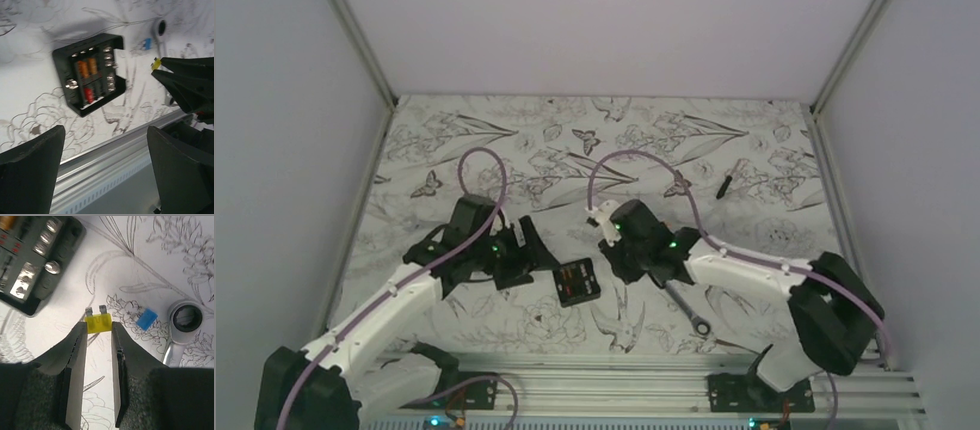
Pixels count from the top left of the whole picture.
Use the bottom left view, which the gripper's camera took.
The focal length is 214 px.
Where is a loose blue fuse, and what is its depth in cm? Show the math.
Location: (146, 318)
Edges: (140, 328), (153, 311)
Size in pixels = sqrt((153 - 140)^2 + (328 - 311)^2) = 21 px
Real size ≈ 2.0 cm
Distance from the camera = focal length * real size / size in pixels = 214 * 2.0 / 21 = 20.4 cm
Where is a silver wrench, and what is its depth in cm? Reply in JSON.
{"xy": [185, 317], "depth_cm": 20.0}
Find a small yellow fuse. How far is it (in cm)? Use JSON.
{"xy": [99, 324], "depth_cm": 14.7}
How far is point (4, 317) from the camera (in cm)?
20.7
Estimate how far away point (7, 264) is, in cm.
16.9
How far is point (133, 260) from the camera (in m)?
0.19
